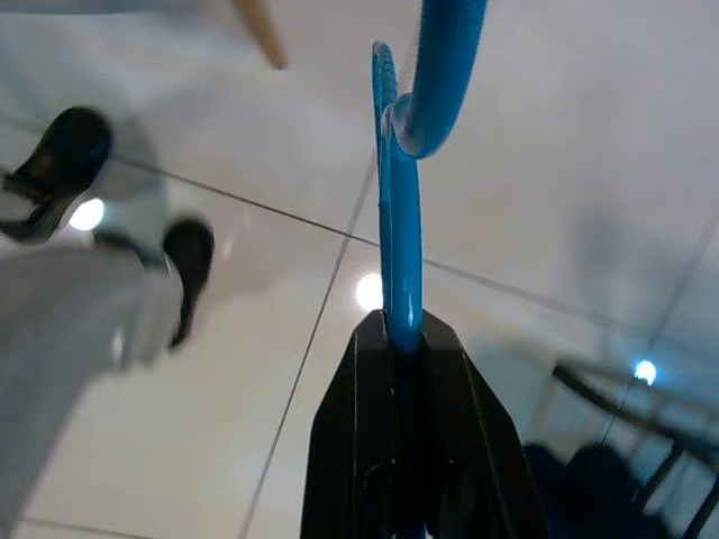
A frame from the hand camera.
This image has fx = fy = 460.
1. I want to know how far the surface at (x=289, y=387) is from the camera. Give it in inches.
approximately 26.8 inches
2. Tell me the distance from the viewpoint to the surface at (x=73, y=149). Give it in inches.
approximately 21.8 inches
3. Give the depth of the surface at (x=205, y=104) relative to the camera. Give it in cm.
approximately 58.3 centimeters
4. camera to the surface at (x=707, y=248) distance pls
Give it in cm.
approximately 70.4 centimeters
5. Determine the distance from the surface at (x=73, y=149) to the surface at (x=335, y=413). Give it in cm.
approximately 61.7 centimeters
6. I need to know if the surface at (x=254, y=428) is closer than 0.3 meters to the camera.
no
